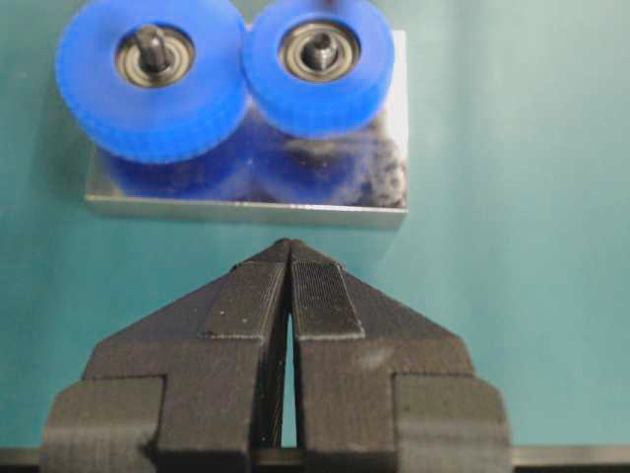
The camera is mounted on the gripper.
Find the distance between the small gear at (321, 62) and the camera. Answer in centimetres. Answer in a sentence.
Answer: The estimated depth of the small gear at (321, 62) from the camera is 24.3 centimetres.
Find the distance between the grey plate at (247, 210) and the camera. Answer in centimetres. Answer in a sentence.
Answer: The estimated depth of the grey plate at (247, 210) from the camera is 28.5 centimetres.
Find the distance between the large gear at (151, 79) and the camera. Answer in centimetres. Answer in a sentence.
Answer: The estimated depth of the large gear at (151, 79) from the camera is 25.8 centimetres.
